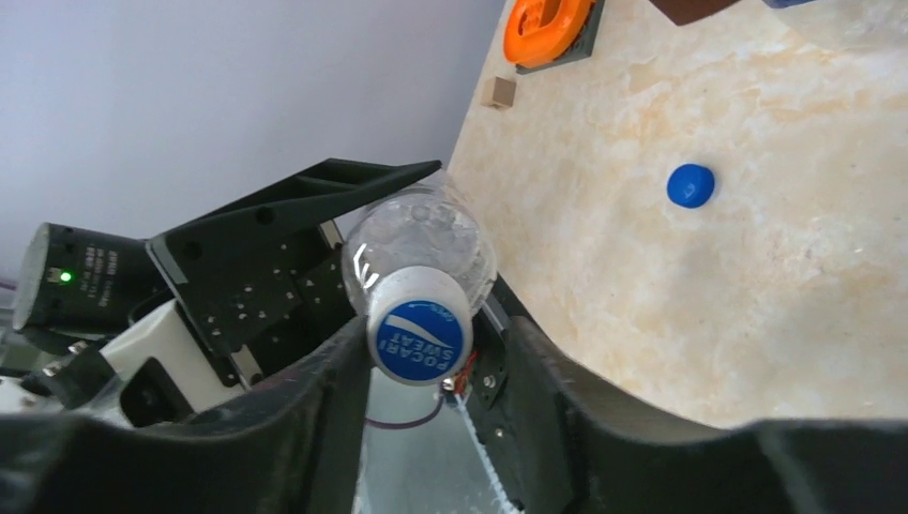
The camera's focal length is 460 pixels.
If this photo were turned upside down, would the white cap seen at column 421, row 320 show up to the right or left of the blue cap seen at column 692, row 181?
right

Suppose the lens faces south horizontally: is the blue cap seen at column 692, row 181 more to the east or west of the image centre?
west

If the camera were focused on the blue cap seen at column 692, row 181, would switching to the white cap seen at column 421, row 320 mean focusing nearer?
yes

